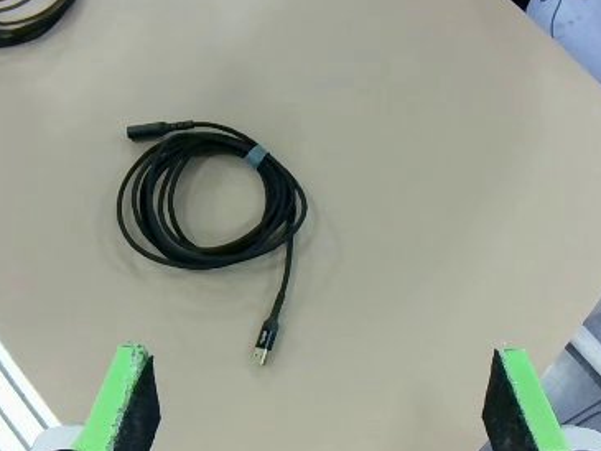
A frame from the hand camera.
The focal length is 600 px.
Estimate the true distance between the spot at pixel <391, 106> and the spot at pixel <415, 300>.
Answer:
Roughly 17.9 centimetres.
Estimate the true distance between the spot at pixel <435, 17> and the spot at pixel <7, 119>.
Answer:
Roughly 42.8 centimetres.
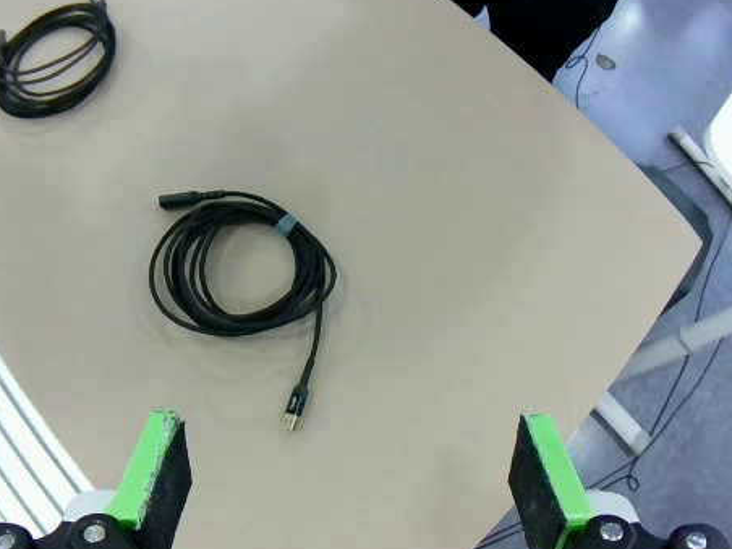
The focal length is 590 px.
Estimate the true distance between the spot at pixel <185, 62> and the spot at pixel <666, 131>.
Answer:
Roughly 184.1 centimetres.
Estimate the true distance between the spot at pixel <107, 208> and the spot at pixel <698, 94>.
Answer:
Roughly 225.6 centimetres.
